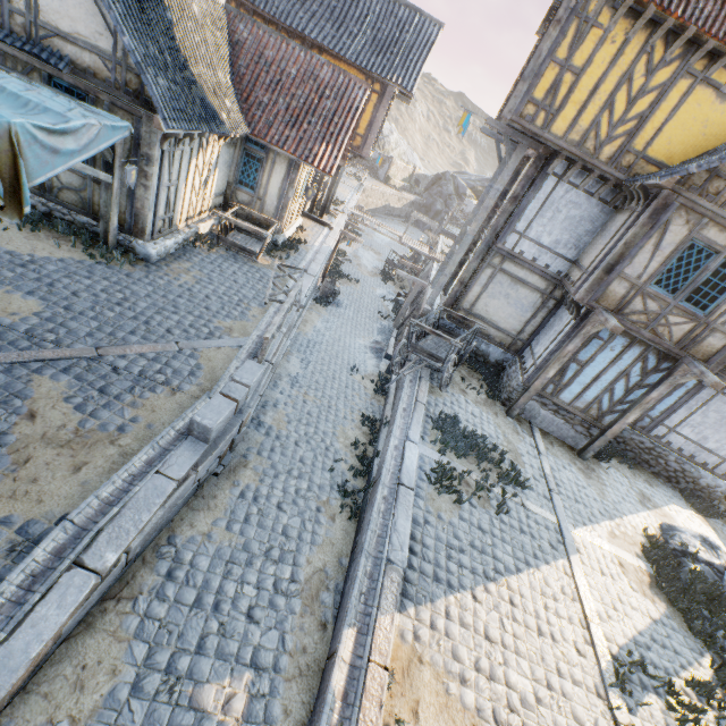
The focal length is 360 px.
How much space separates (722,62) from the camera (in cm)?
837

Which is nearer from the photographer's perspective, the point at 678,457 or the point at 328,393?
the point at 328,393

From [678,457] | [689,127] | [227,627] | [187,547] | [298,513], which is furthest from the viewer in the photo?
[678,457]

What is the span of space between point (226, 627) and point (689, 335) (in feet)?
39.8

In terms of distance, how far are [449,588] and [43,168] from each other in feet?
33.1

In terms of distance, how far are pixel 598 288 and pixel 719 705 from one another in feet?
28.4

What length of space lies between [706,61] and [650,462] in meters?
11.6

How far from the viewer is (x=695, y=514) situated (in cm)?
1191

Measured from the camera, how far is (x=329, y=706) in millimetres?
4168

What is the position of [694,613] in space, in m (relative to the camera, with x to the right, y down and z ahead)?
(7.13, 5.38, 7.80)

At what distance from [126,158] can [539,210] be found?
11.4 meters

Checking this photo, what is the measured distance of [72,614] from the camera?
3.86 metres

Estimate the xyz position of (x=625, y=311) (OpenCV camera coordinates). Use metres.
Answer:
(7.04, -1.38, 9.73)

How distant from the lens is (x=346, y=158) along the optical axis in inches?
658

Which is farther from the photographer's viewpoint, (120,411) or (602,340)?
(602,340)

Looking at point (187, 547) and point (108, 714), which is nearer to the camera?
point (108, 714)

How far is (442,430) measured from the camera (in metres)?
9.32

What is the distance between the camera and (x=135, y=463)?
5.41 metres

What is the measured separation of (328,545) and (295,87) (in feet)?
47.8

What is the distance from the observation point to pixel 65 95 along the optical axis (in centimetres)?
778

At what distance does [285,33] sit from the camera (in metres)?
15.3

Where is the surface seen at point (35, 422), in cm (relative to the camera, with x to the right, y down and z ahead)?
(-481, 88, 534)

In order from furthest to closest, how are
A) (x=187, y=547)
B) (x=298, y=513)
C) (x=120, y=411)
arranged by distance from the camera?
(x=298, y=513) → (x=120, y=411) → (x=187, y=547)
